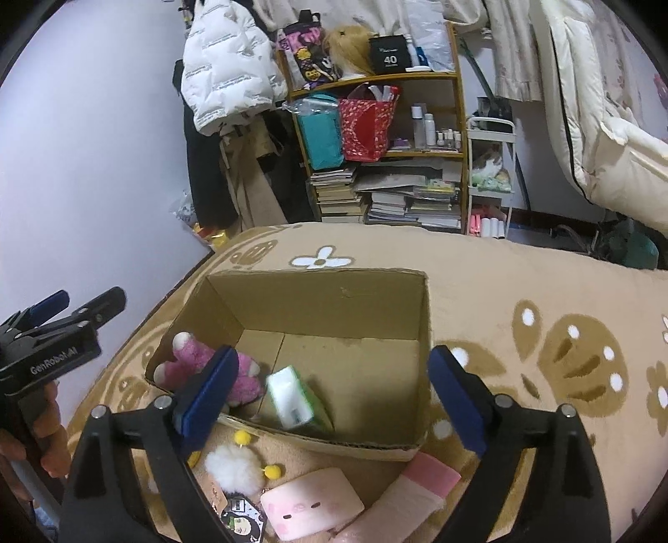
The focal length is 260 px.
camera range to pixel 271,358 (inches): 12.0
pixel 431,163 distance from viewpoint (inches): 37.8
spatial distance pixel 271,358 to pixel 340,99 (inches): 36.3
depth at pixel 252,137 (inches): 38.3
